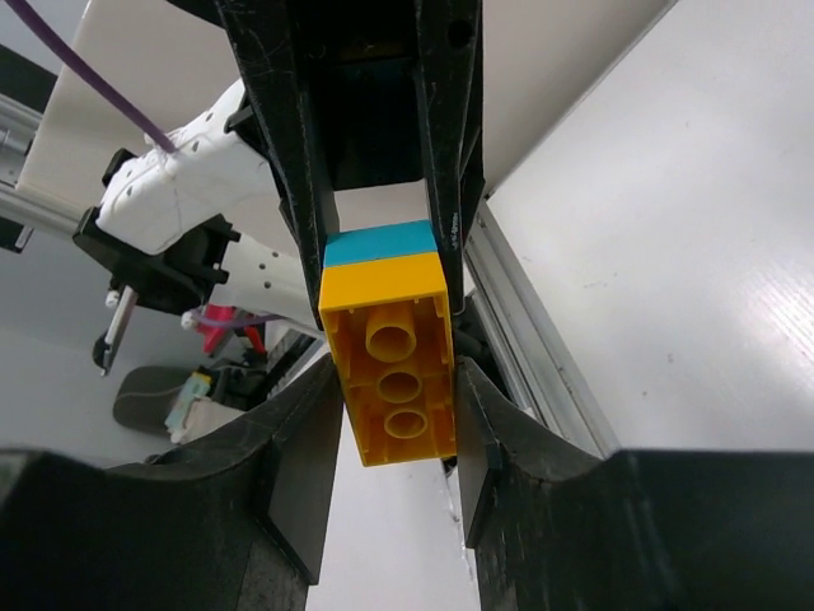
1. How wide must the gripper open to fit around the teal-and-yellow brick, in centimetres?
That'd be about 3.1 centimetres.
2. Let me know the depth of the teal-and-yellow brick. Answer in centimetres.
Its depth is about 12.3 centimetres.
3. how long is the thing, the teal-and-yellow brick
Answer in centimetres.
I'd say 7.3 centimetres.
